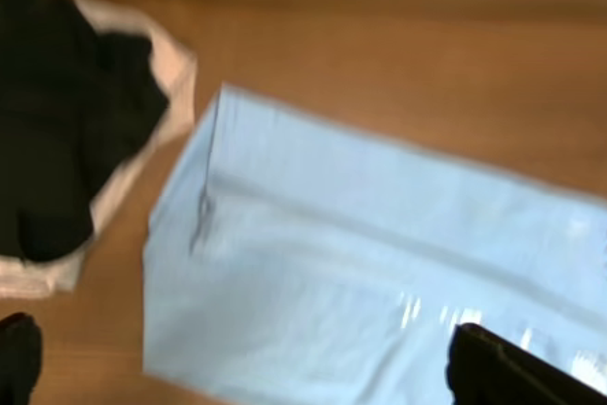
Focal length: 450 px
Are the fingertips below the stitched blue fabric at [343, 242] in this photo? yes
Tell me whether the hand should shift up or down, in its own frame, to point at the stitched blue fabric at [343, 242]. down
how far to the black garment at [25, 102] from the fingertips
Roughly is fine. 298 millimetres
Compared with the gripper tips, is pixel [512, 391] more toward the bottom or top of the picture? bottom
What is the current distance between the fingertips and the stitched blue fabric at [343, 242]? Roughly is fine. 371 millimetres
